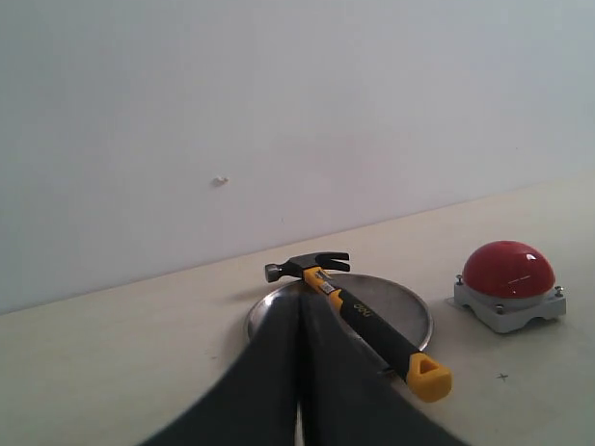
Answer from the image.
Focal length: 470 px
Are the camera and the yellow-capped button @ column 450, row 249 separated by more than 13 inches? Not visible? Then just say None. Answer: None
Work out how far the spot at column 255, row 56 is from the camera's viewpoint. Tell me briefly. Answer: Looks like 25.3 inches.
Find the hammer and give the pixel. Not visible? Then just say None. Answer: column 363, row 316
